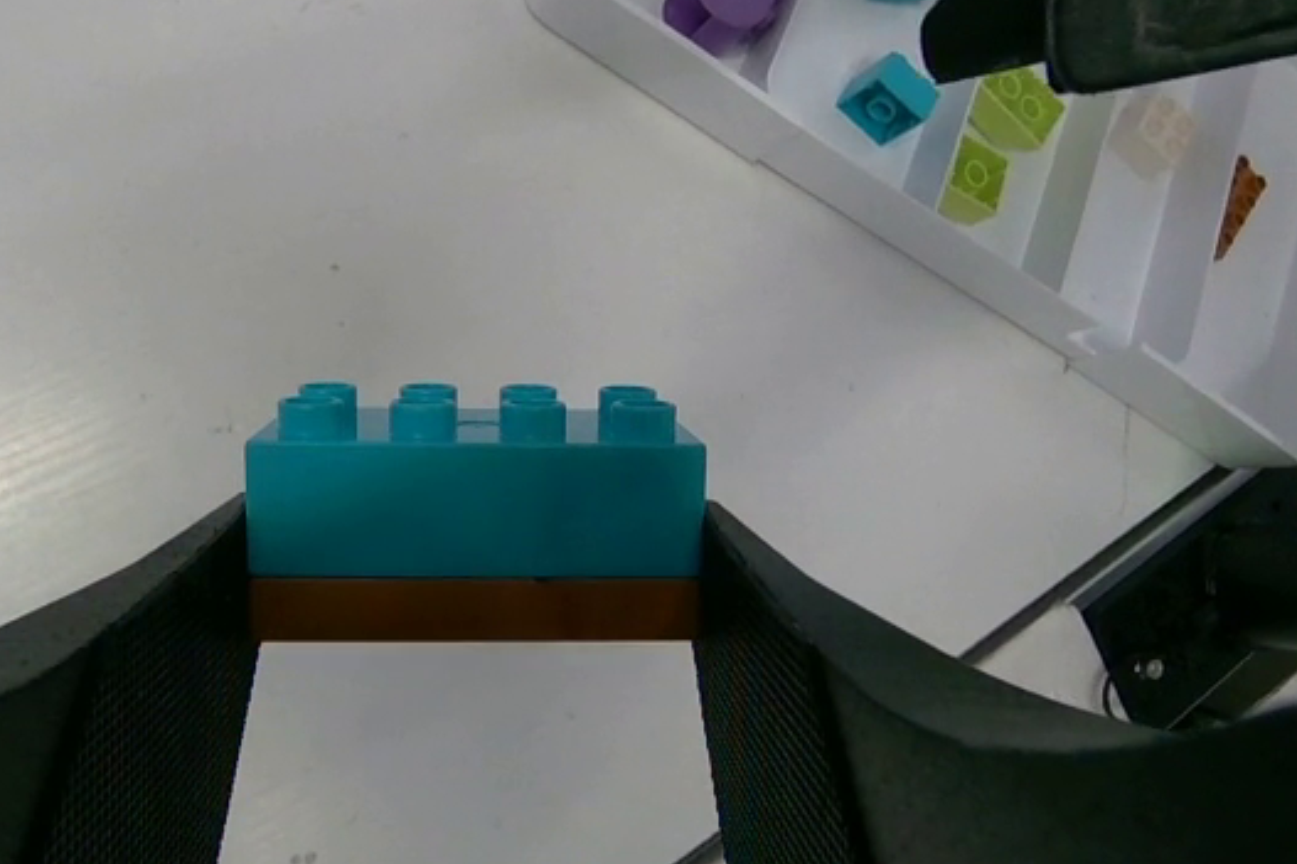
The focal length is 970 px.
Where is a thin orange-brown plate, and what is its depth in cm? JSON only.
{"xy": [476, 606], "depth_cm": 13.6}
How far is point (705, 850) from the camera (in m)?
0.400
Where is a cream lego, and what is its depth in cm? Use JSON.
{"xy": [1155, 131], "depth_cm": 51.1}
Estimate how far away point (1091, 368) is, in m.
0.491
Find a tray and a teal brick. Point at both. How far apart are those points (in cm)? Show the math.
Tray: pixel (793, 161), depth ≈ 43.9 cm
Teal brick: pixel (476, 481), depth ≈ 13.4 cm
Offset in the image plane ≈ 17.8 cm
Depth offset = 43.9 − 13.4 = 30.5 cm
Total distance = √(offset in the image plane² + depth offset²) = √(17.8² + 30.5²) = 35.3 cm
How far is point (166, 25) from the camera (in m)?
0.374
